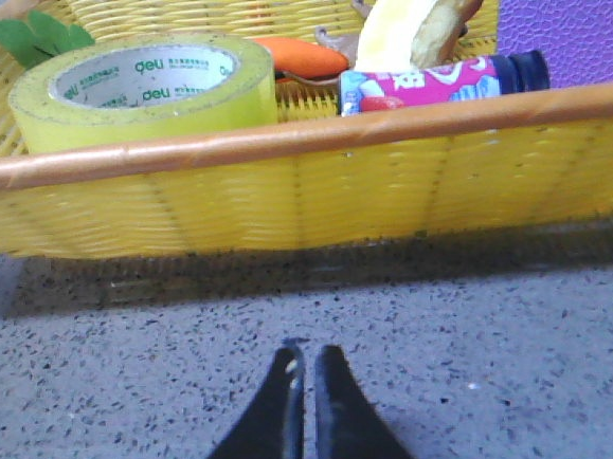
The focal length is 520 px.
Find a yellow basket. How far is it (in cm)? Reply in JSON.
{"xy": [318, 179], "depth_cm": 15.8}
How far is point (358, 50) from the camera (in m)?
0.295
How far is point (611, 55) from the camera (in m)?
0.261
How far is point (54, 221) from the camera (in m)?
0.169
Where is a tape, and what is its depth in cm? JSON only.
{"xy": [142, 87], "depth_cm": 26.8}
